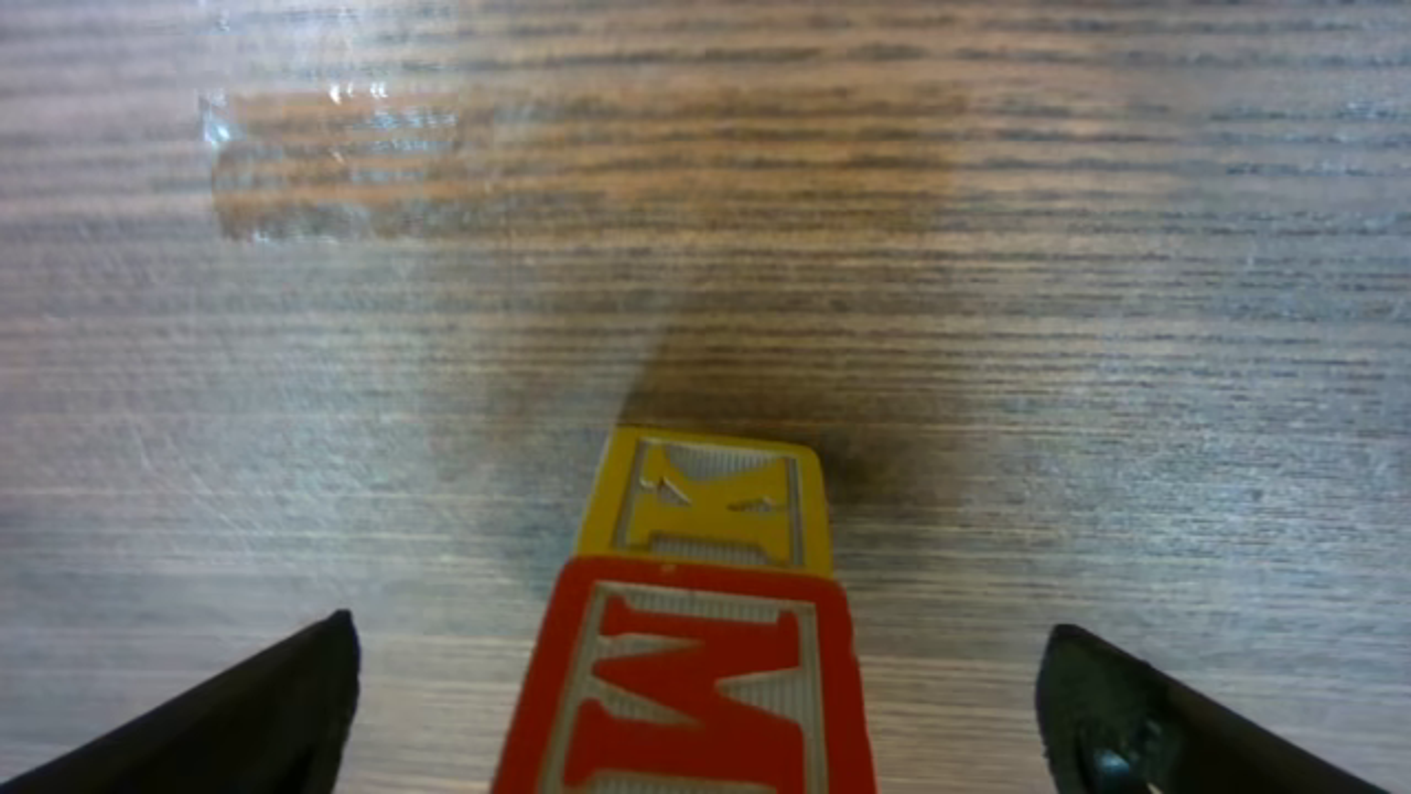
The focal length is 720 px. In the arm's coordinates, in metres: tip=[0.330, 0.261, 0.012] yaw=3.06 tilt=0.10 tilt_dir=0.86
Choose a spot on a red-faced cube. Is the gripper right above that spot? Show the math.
Red-faced cube: pixel (693, 695)
Going straight down, the gripper lands at: (707, 545)
Gap right in the image ≈ 0.002 m
Gap up in the image ≈ 0.023 m (measured parallel to the ground, though from here the point appears below the landing spot)
Image right, in the arm's axes = (cos(yaw), sin(yaw)) = (cos(3.06), sin(3.06)) = (-0.997, 0.082)
Image up, in the arm's axes = (-sin(yaw), cos(yaw)) = (-0.082, -0.997)
Move = gap right · image right + gap up · image up = 0.002 · (-0.997, 0.082) + 0.023 · (-0.082, -0.997) = (-0.004, -0.023) m
Goal = tip + move = (0.330, 0.261) + (-0.004, -0.023) = (0.326, 0.238) m
Distance to move = √((-0.004)² + (-0.023)²) = 0.023 m
Lined up (within 0.02 m)? 0.023 ≥ 0.02, so no
